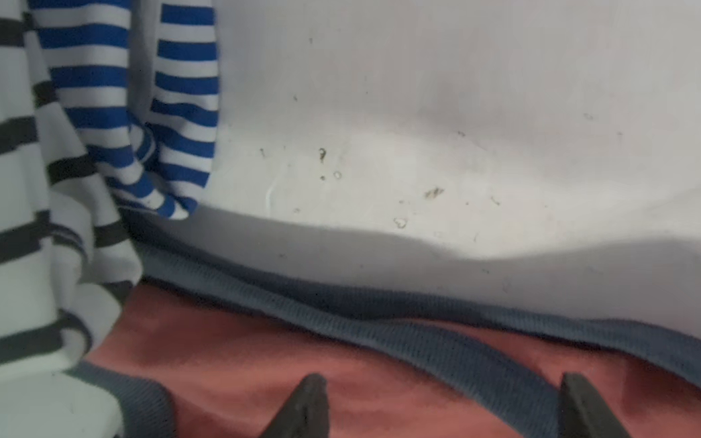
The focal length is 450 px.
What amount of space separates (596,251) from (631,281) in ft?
0.044

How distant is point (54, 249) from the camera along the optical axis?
0.362ft

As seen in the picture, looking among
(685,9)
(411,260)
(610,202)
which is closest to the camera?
(685,9)

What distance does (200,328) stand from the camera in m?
0.165

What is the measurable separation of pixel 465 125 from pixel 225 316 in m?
0.097

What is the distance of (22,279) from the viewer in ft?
0.329

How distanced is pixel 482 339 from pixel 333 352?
0.045m

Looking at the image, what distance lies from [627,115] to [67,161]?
143 millimetres

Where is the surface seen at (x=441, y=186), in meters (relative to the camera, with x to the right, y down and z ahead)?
(0.027, -0.009, 0.132)

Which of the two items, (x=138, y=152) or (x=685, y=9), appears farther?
(x=138, y=152)

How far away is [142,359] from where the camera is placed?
165 mm

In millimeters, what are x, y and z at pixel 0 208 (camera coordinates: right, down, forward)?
(-61, -3, 98)

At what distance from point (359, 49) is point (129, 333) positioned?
4.33 inches

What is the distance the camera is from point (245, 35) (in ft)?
0.448

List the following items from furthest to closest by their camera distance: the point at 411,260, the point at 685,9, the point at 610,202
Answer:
1. the point at 411,260
2. the point at 610,202
3. the point at 685,9

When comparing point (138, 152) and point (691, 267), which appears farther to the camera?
point (138, 152)

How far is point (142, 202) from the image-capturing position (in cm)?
13.5

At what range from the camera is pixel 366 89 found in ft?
0.427

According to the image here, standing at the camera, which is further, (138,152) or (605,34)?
(138,152)

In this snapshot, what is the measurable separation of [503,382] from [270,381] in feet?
0.235

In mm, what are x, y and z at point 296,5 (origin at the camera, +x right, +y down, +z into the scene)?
(-15, -57, 129)

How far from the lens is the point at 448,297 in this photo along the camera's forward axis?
5.60 inches

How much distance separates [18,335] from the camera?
10.3 cm
